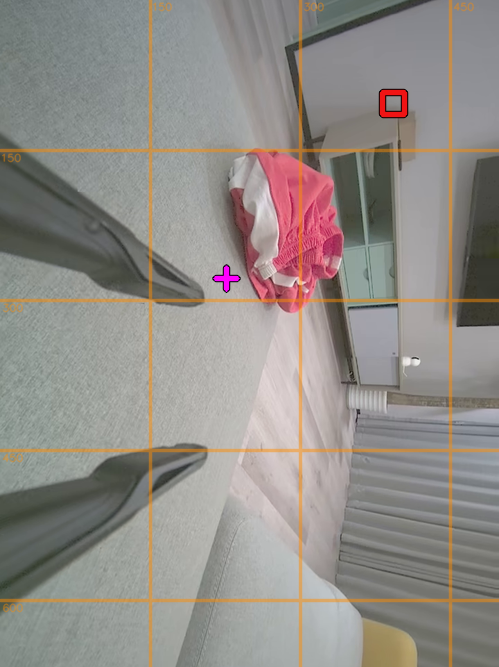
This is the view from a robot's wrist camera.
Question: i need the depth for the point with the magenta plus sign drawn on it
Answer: Roughly 397 mm

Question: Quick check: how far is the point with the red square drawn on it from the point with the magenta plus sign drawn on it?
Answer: Roughly 2078 mm

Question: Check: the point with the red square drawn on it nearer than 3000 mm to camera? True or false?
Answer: True

